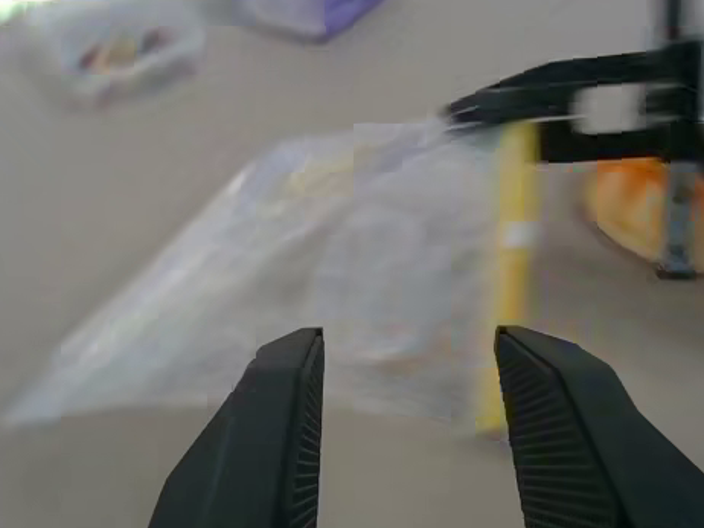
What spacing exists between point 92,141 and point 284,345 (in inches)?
13.84

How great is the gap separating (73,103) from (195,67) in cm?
8.8

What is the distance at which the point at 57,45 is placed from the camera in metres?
0.428

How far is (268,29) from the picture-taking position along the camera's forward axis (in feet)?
1.568

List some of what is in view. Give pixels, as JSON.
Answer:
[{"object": "clear plastic bag", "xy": [323, 273]}]

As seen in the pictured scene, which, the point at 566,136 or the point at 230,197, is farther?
the point at 230,197

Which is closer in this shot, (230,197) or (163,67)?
(230,197)

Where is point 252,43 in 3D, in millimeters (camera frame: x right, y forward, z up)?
(-75, 464, 167)

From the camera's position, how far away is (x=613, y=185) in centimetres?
29.6

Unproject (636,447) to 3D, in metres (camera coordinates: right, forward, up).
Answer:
(0.031, 0.065, -0.020)

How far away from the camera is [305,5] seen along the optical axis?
0.444m

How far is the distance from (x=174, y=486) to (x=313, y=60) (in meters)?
0.414

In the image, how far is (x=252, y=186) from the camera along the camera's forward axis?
339mm

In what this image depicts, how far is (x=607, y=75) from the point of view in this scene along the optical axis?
219 millimetres

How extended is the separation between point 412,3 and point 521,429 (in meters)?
0.467

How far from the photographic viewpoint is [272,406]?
0.235 feet

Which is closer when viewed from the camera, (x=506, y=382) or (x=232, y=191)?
(x=506, y=382)

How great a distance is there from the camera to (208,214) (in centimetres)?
32.8
